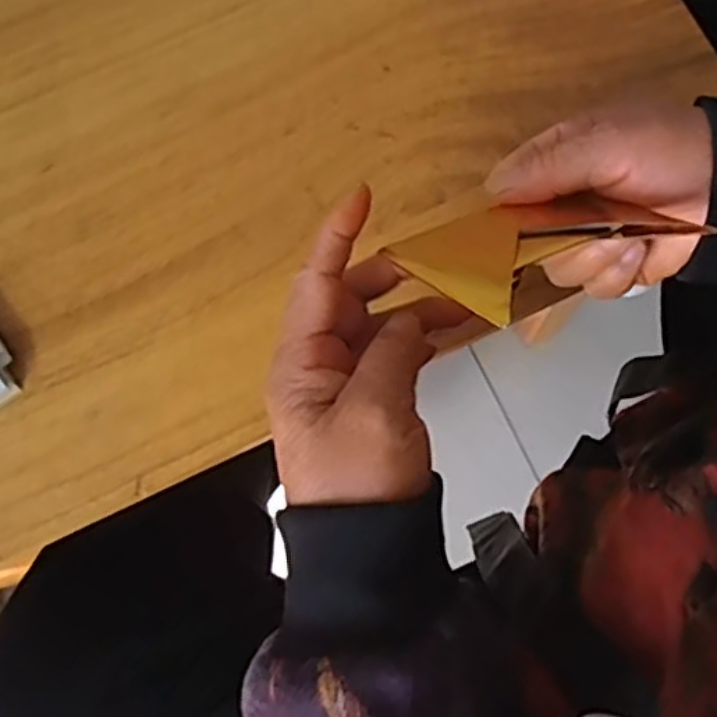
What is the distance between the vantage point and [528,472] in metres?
0.811

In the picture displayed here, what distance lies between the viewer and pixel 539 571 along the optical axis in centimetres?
37.9

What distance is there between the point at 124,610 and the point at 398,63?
0.332 m

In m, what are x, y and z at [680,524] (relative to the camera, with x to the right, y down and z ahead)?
(0.123, 0.062, 0.306)

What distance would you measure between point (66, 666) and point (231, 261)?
228 millimetres

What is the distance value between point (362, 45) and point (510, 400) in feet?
1.614

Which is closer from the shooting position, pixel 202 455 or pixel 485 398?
pixel 202 455

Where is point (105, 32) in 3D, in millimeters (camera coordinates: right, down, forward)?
(-136, -176, 417)

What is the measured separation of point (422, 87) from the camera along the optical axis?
39.8 cm

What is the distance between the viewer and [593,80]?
0.396 metres

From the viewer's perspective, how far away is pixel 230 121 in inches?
16.02

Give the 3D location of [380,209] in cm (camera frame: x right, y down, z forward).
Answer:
(1.2, -7.6, 39.3)

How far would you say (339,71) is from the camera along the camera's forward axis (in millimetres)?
403

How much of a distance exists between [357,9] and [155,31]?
4.29 inches

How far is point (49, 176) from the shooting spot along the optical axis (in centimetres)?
41.1

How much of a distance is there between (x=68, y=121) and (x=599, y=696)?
365 millimetres

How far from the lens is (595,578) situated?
334 millimetres

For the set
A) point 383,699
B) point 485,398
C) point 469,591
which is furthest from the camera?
point 485,398

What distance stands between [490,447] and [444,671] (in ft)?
1.844

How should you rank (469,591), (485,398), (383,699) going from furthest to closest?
(485,398), (469,591), (383,699)

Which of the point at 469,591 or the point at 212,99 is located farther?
the point at 212,99

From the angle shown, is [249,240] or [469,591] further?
[249,240]

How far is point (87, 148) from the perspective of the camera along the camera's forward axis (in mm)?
412
